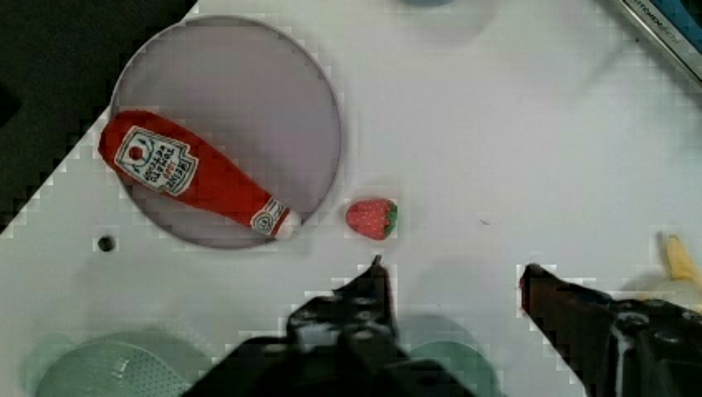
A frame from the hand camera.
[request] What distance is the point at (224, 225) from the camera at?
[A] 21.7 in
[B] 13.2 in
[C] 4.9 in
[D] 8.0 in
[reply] A
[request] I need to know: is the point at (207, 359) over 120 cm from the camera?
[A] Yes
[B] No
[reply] B
